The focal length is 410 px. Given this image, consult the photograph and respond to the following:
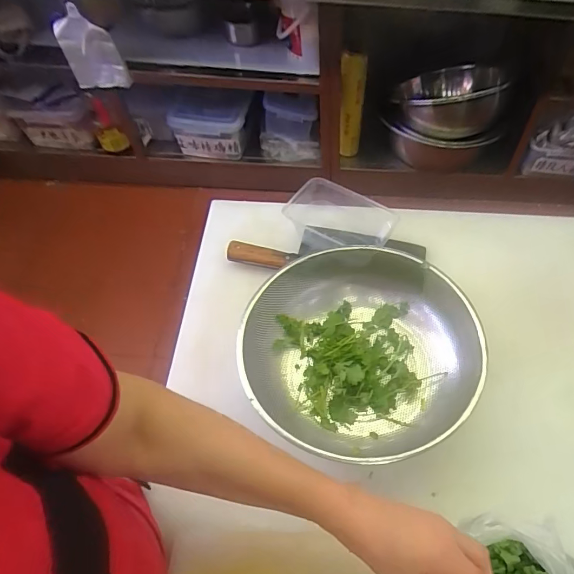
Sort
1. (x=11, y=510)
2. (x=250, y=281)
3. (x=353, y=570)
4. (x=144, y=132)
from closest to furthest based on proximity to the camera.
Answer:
(x=11, y=510), (x=353, y=570), (x=250, y=281), (x=144, y=132)

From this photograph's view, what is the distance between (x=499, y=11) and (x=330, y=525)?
1692mm

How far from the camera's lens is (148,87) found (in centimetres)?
163.0

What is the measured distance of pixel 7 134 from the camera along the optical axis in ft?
6.075

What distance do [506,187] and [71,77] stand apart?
1.725 m

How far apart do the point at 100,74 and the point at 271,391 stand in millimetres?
1422

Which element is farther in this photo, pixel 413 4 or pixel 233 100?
pixel 233 100

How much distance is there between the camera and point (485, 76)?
1818 mm

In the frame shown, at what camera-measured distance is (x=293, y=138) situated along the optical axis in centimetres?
189.3

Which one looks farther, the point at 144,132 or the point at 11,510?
the point at 144,132

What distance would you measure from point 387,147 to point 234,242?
1346 millimetres

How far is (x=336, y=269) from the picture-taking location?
24.81 inches

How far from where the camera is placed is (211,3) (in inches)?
59.31

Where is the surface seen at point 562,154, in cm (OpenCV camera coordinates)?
(118.7, -56.3, 167.3)

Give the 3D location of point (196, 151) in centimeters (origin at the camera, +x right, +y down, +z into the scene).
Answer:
(-34.5, -53.4, 188.6)

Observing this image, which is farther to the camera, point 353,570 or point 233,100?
point 233,100

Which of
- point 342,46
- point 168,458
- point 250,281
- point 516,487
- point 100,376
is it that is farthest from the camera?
point 342,46

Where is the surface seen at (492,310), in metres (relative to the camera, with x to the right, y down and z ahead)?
(0.347, 0.039, 0.640)

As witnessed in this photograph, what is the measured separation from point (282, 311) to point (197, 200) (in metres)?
1.525

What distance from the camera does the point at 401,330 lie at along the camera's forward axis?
60.6cm

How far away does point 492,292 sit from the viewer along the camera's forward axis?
65.7 centimetres

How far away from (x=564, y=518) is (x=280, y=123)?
5.680ft

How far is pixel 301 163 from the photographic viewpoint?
1956mm
